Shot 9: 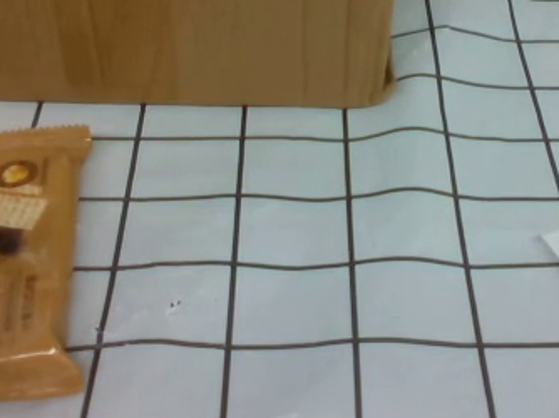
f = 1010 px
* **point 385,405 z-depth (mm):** 382
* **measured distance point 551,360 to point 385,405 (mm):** 70
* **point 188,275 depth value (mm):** 427
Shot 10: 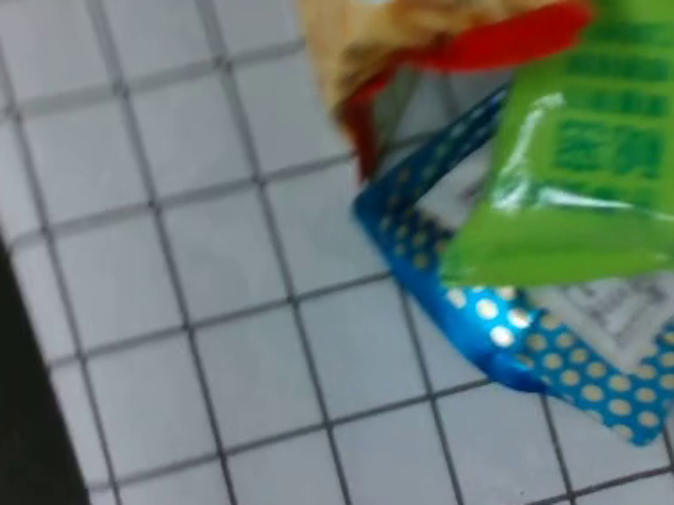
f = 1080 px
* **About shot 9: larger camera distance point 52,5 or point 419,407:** point 52,5
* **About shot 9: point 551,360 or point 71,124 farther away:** point 71,124
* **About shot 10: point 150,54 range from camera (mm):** 419
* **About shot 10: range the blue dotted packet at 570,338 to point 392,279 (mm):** 76
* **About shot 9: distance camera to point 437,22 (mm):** 552
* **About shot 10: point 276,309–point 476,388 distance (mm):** 82
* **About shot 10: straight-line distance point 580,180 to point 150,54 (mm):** 186
